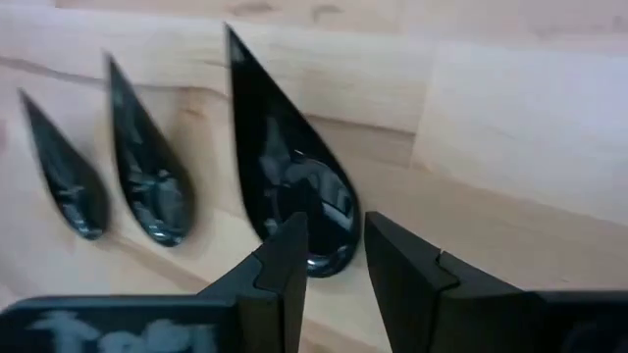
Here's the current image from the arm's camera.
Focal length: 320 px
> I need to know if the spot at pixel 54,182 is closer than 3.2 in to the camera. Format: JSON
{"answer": false}
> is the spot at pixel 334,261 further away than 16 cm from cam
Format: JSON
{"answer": false}
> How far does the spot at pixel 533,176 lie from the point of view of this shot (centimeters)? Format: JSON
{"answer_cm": 9.6}
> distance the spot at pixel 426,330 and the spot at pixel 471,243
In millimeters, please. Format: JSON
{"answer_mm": 53}
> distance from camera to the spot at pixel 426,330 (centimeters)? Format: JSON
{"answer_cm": 6.5}
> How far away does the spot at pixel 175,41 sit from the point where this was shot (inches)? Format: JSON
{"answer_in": 6.2}
